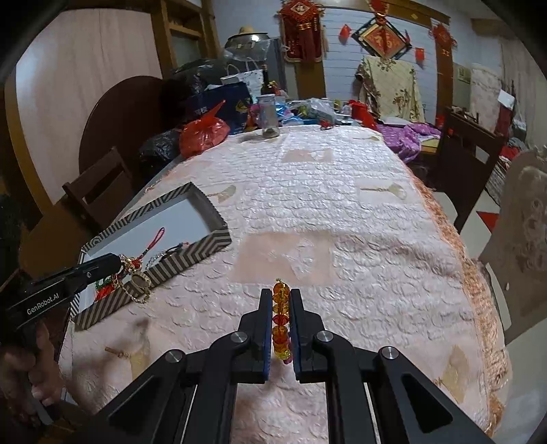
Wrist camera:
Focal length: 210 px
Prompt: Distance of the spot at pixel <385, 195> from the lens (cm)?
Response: Depth: 38.2 cm.

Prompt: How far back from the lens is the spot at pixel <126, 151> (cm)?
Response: 86.5 cm or so.

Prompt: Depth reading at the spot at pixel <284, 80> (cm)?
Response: That's 160.6 cm.

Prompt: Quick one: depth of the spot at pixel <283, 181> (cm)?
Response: It's roughly 46.5 cm from the lens.

